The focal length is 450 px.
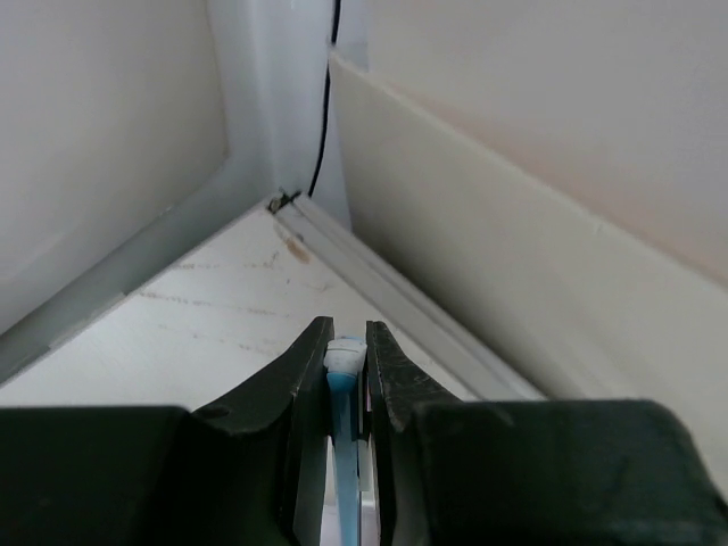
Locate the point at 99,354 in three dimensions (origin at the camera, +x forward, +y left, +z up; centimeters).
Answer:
(33.2, 20.1, -5.6)

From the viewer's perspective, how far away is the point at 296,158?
0.602 meters

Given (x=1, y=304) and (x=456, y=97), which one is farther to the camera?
(x=1, y=304)

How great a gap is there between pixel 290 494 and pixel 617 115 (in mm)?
223

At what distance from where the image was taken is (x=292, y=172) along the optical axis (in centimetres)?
61.9

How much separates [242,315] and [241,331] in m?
0.014

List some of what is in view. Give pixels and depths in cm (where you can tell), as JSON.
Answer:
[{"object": "blue pen", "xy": [340, 403], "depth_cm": 11.5}, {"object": "black cable", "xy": [325, 101]}]

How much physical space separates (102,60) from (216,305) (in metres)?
0.191

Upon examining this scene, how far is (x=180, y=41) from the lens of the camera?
0.341m

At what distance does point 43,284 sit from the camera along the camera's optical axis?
1.252ft

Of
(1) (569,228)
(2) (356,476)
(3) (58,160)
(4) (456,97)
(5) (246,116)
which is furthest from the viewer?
(5) (246,116)

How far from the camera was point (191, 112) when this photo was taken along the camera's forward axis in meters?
0.397

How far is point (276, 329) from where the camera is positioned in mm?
361

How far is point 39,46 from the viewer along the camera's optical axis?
0.265 meters

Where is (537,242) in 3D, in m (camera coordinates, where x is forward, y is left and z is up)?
(0.290, -0.111, 0.024)

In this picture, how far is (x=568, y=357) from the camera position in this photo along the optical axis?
0.335 metres

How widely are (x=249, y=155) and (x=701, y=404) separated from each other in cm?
47.2

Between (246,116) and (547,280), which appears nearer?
(547,280)
